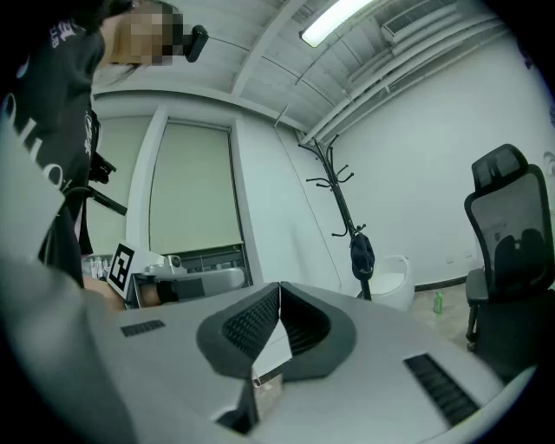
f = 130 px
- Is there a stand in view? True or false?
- true
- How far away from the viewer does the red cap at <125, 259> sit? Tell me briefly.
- I can't answer that: there isn't a red cap in the photo.
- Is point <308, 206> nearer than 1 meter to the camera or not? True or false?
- false
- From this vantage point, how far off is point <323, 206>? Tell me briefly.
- The depth is 1.65 meters.
